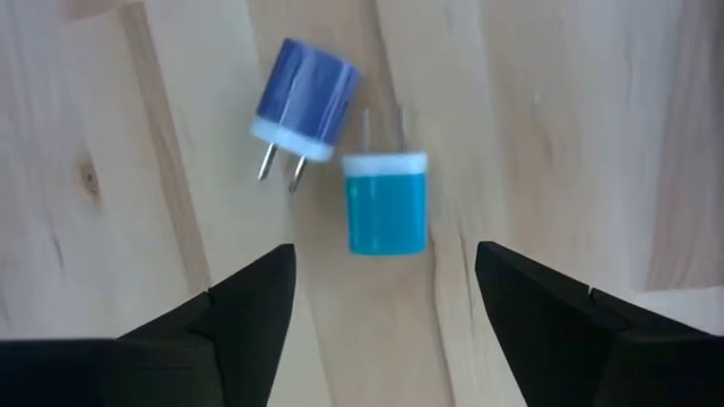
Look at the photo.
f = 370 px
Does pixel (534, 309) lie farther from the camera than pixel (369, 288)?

no

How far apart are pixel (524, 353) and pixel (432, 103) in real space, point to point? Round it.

10cm

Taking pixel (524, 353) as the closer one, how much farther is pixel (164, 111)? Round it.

8cm

